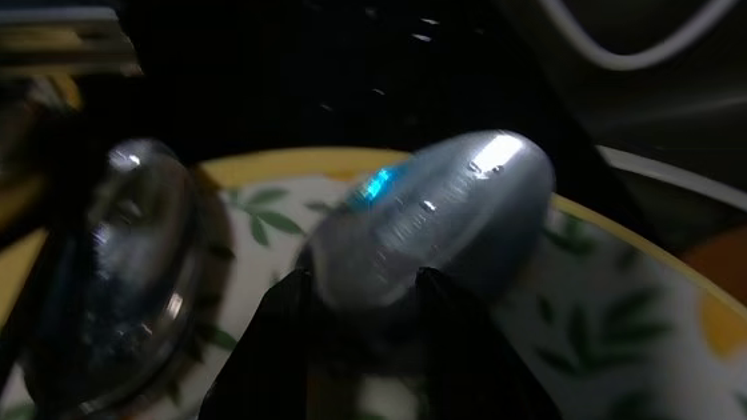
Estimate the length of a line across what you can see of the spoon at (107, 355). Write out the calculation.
Real size ≈ 2.9 cm
Opposite edges: (39, 326), (167, 381)
Apparent size = √((167 − 39)² + (381 − 326)²) = 139 px
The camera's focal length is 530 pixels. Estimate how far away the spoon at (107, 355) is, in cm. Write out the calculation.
Depth = focal length × real size / apparent size = 530 × 2.9 / 139 = 11.1 cm
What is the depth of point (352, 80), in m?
0.21
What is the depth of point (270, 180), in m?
0.15
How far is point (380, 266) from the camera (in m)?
0.12
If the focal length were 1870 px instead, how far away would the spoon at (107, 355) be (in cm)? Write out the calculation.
Depth = focal length × real size / apparent size = 1870 × 2.9 / 139 = 39.0 cm
